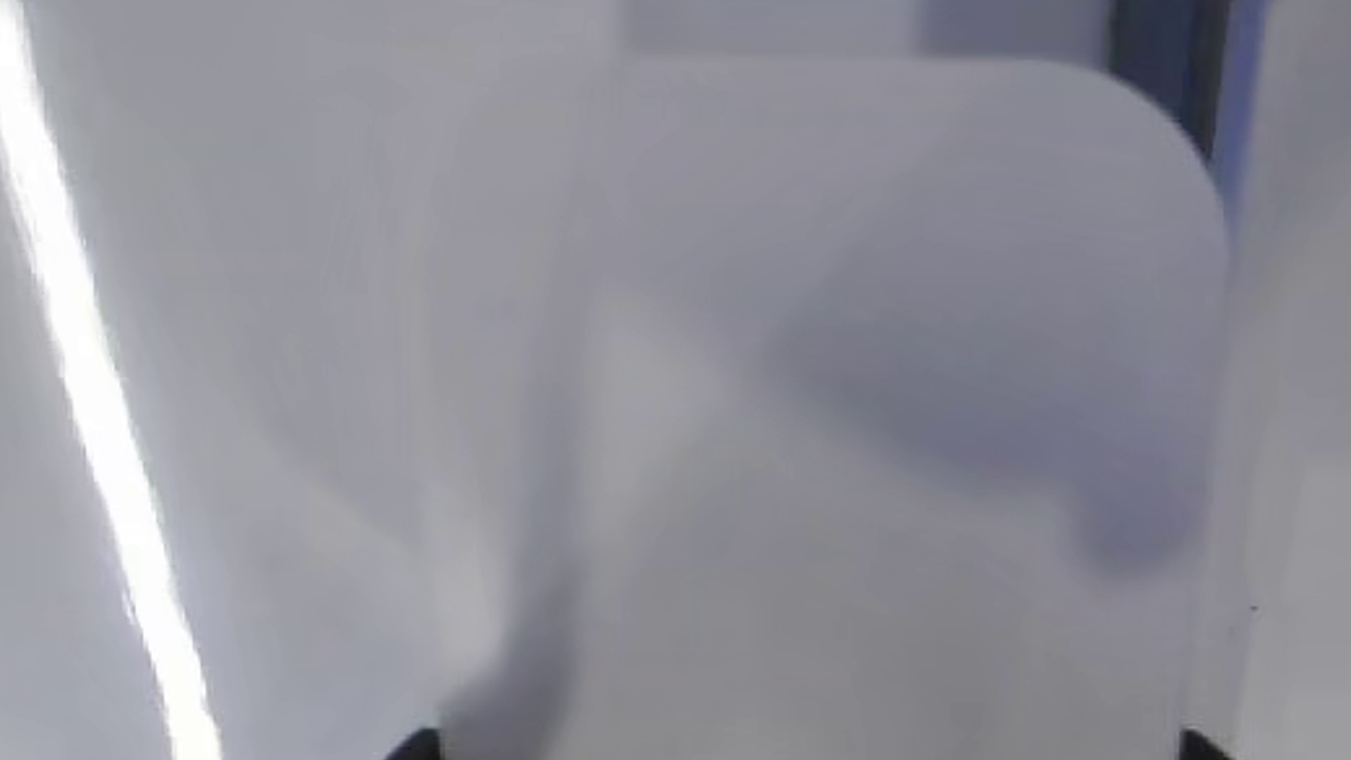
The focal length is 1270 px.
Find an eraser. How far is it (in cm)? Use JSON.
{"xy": [860, 534], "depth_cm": 9.8}
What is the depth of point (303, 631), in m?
0.212
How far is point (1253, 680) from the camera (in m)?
0.215
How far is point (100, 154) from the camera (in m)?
0.177
